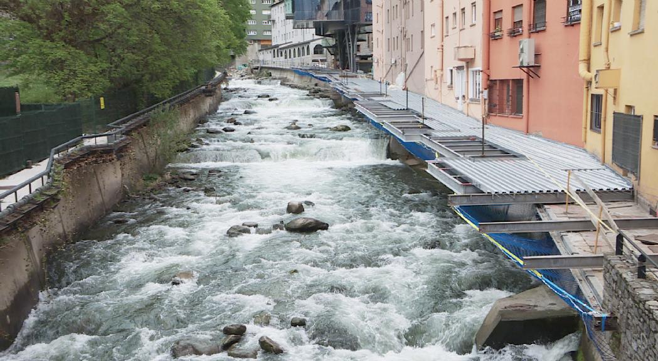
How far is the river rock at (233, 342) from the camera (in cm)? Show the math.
Opposite edges: (222, 349), (242, 336)
Real span ≈ 43.6 cm
Span in the image = √((242 - 222)² + (349 - 336)²) = 24 px
Focal length ≈ 610 px
Depth = focal length × real span / span in the image = 610 × 43.6 / 24 = 1108.2 cm
